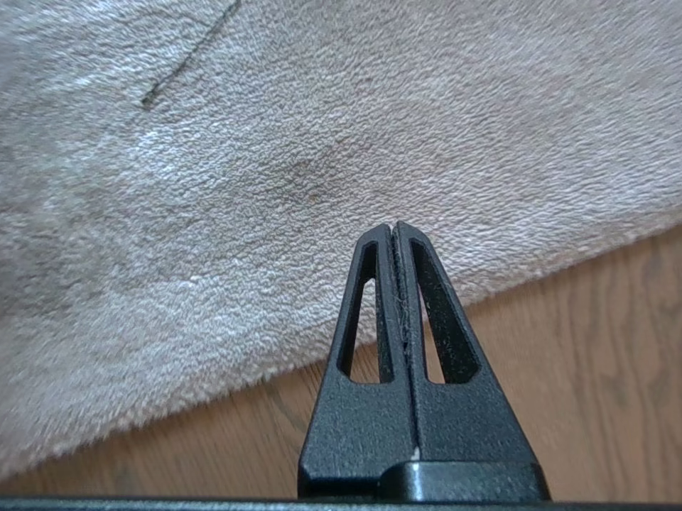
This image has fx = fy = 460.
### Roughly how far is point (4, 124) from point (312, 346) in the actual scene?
29.2 centimetres

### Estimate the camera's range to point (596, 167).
38.5 centimetres

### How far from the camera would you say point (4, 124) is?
35.6 centimetres

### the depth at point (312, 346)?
37.1 centimetres

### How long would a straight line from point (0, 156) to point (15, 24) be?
10.1 centimetres

